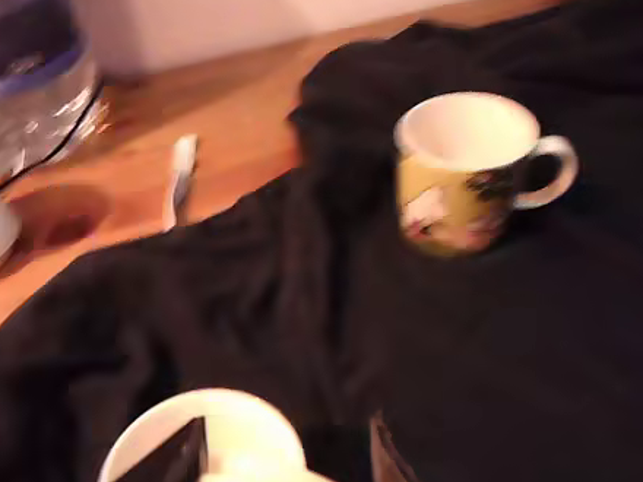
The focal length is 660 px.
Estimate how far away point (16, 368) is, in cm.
38.3
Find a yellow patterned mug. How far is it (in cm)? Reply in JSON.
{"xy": [468, 176], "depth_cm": 38.9}
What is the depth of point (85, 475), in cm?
34.9
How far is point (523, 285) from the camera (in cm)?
41.7
